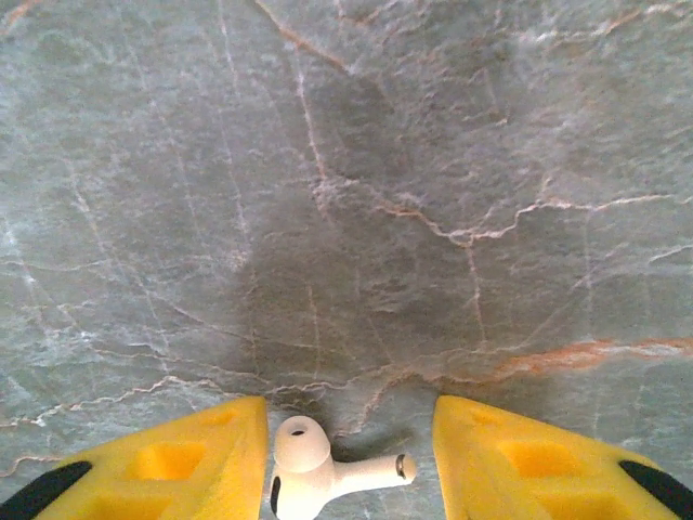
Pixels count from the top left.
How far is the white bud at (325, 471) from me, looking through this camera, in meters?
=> approximately 0.095 meters
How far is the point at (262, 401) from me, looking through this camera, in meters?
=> approximately 0.087 meters
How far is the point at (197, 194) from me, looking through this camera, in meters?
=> approximately 0.080 meters
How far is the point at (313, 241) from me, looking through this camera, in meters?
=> approximately 0.080 meters
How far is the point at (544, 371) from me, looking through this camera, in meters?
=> approximately 0.083 meters
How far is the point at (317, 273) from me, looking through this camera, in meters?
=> approximately 0.083 meters
